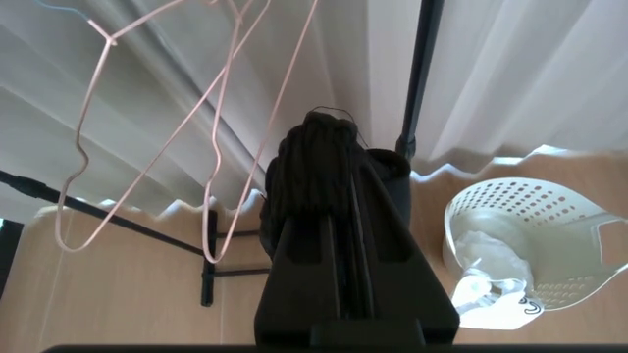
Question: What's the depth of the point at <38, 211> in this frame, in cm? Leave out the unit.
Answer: 157

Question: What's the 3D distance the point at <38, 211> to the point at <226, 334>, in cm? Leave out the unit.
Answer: 117

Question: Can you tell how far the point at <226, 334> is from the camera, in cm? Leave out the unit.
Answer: 125

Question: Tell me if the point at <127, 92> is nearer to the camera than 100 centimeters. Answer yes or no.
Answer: Yes

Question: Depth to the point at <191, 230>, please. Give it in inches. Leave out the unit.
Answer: 57

